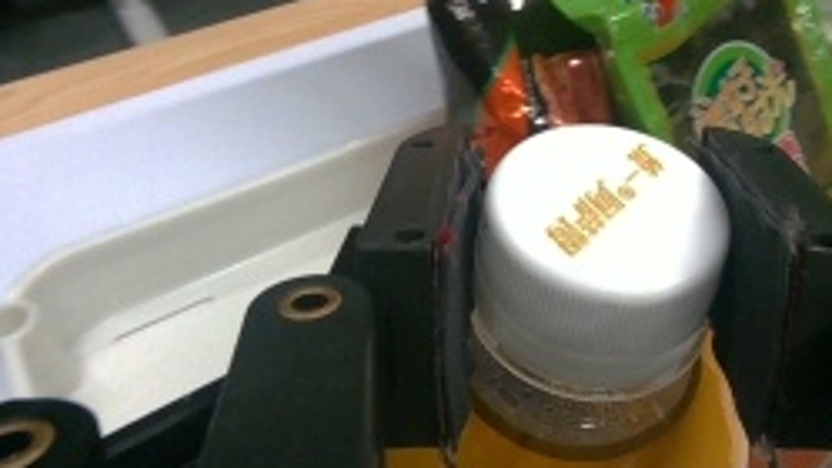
The distance from the camera to the orange juice bottle at (603, 449) is 0.092 m.
The real width of the white cap at (603, 232) is roughly 0.029 m.
Comparing the white cap at (603, 232) with the green packet at (693, 5), the object at greater depth is the green packet.
